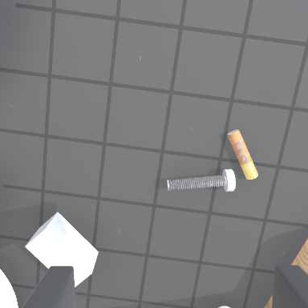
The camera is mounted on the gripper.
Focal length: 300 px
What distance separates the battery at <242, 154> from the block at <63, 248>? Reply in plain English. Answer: The actual distance between the battery at <242, 154> and the block at <63, 248> is close to 16.8cm.
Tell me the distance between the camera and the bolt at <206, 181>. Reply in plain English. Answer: The camera is separated from the bolt at <206, 181> by 25.8cm.
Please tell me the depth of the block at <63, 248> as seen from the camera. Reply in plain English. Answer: The distance from the camera to the block at <63, 248> is 24.7cm.
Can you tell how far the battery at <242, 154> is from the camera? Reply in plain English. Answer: From the lens, the battery at <242, 154> is about 25.7cm away.
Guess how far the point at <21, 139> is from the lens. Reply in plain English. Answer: The point at <21, 139> lies at roughly 26.1cm from the camera.
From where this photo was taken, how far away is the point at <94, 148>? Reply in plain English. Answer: From the viewpoint of this photo, the point at <94, 148> is 26.4cm away.
